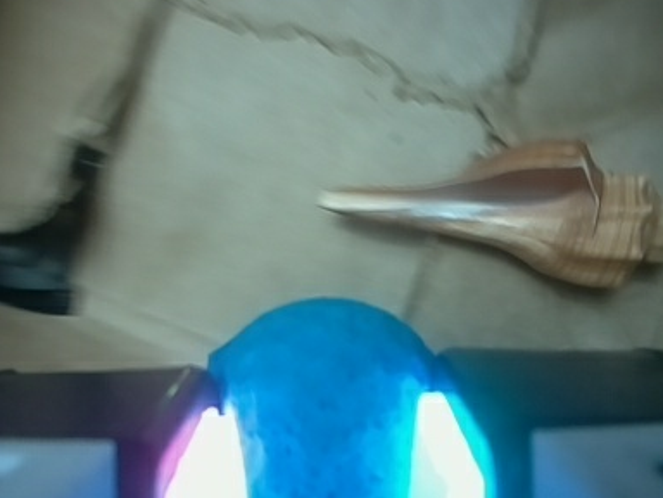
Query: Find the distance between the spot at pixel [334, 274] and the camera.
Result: 0.160 metres
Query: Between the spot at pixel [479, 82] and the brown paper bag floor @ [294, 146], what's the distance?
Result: 0.053 metres
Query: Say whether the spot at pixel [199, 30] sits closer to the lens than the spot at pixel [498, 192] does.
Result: nope
